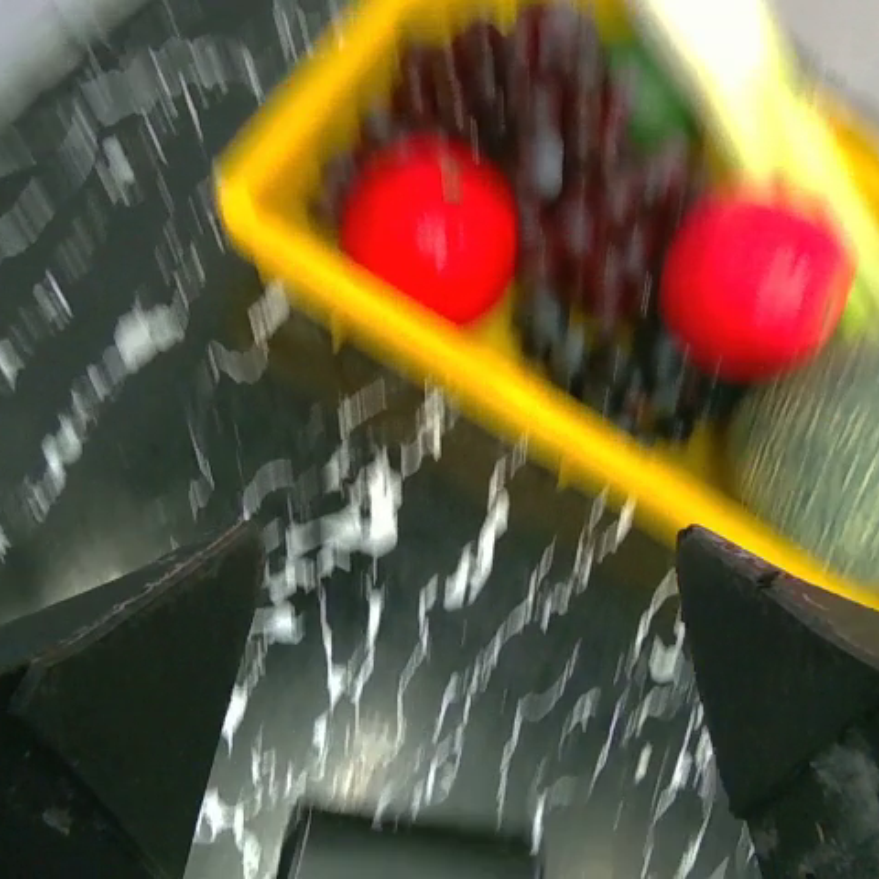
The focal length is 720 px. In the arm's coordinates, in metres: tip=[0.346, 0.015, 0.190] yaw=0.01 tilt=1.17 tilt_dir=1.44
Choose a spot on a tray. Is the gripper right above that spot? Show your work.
Tray: at (270, 173)
Where the gripper would land: (340, 595)
Error right in the picture ≈ -0.047 m
Error up in the picture ≈ 0.158 m
Picture right, in the arm's axes = (cos(yaw), sin(yaw)) = (cos(0.01), sin(0.01)) = (1.000, 0.010)
Picture up, in the arm's axes = (-sin(yaw), cos(yaw)) = (-0.010, 1.000)
Move = error right × picture right + error up × picture up = -0.047 × (1.000, 0.010) + 0.158 × (-0.010, 1.000) = (-0.049, 0.158) m
New position = tip + move = (0.346, 0.015) + (-0.049, 0.158) = (0.297, 0.173) m
Length of the move = √((-0.049)² + 0.158²) = 0.165 m
Lined up (within 0.02 m)? 0.165 ≥ 0.02, so no
